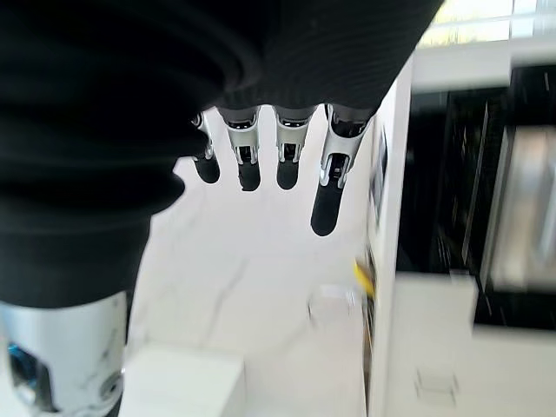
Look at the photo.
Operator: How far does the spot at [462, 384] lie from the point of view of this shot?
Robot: 104.2 cm
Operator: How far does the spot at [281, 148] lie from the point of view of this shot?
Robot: 17.1 cm
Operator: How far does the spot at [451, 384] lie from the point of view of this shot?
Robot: 105.4 cm
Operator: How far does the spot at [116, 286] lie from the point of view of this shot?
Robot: 6.4 cm
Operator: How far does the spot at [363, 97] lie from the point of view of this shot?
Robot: 8.8 cm
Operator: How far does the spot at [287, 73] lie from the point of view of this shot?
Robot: 7.6 cm
